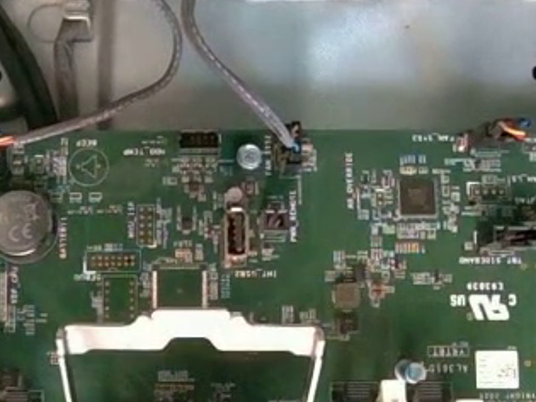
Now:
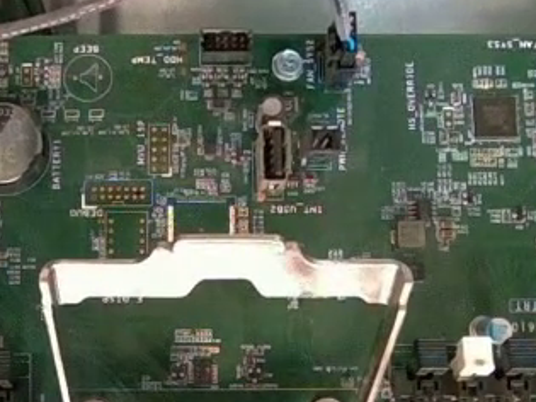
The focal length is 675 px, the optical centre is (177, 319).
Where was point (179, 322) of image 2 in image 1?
[161, 366]
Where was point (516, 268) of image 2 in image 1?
[433, 320]
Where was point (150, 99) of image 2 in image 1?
[138, 184]
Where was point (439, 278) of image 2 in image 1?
[371, 329]
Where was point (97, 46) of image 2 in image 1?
[96, 141]
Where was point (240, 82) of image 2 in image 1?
[211, 170]
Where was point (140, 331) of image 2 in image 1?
[130, 372]
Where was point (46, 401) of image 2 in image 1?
out of view
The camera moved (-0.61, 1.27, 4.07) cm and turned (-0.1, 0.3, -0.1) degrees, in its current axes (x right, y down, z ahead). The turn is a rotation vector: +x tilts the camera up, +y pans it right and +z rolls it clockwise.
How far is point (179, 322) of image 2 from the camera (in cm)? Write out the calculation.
In image 1: (161, 366)
Lens distortion: small
Corrected for the turn = (161, 366) rotated by (0.1, -0.3, 0.1) degrees = (157, 365)
Disparity in y = 365 − 322 = 43 px
Pixels from centre = 365 − 319 = 46 px
Depth = (focal length × move down − pixels from centre × move ahead) ÷ disparity = (675 × 1.27 − 46 × 4.07) ÷ 43 = (857.25 − 187.22) ÷ 43 = 670.03 ÷ 43 = 15.6 cm
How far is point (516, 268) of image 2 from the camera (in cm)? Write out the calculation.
In image 1: (433, 320)
Lens distortion: small
Corrected for the turn = (433, 320) rotated by (0.1, -0.3, 0.1) degrees = (429, 319)
Disparity in x = 429 − 516 = -87 px
Pixels from centre = 429 − 177 = 252 px
Depth = (focal length × move right − pixels from centre × move ahead) ÷ disparity = (675 × (-0.61) − 252 × 4.07) ÷ (-87) = (-411.75 − 1025.64) ÷ (-87) = -1437.39 ÷ (-87) = 16.5 cm
